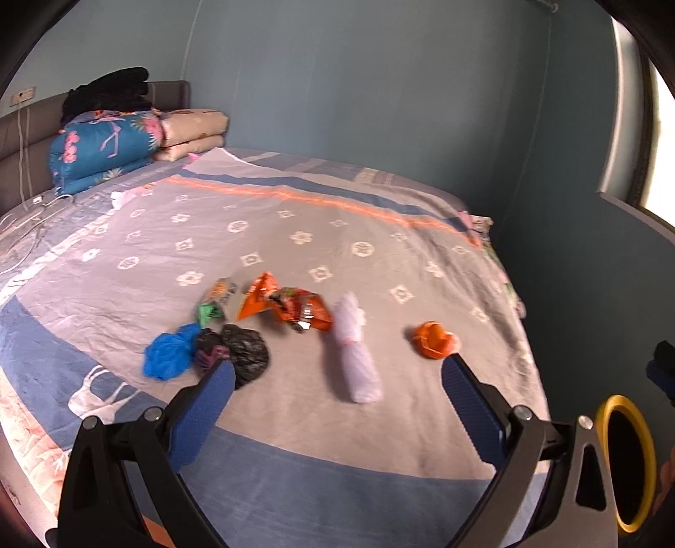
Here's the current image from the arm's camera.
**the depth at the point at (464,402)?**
3.4 in.

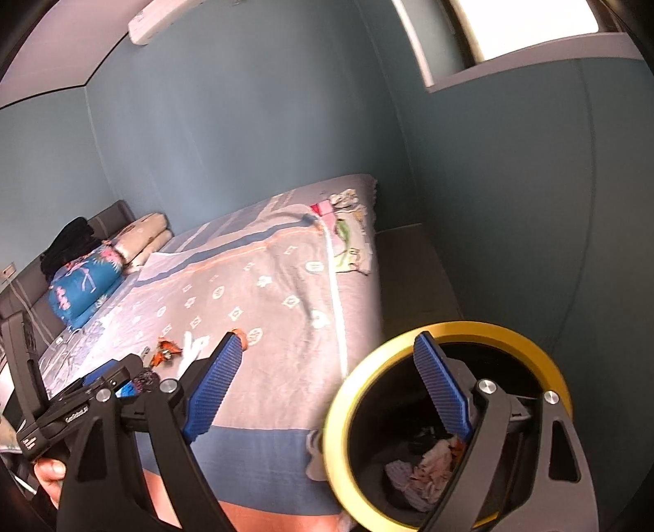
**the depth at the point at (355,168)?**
63.2 in.

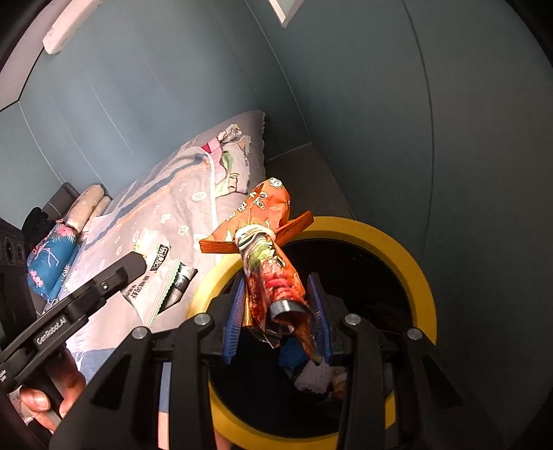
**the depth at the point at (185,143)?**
62.5 in.

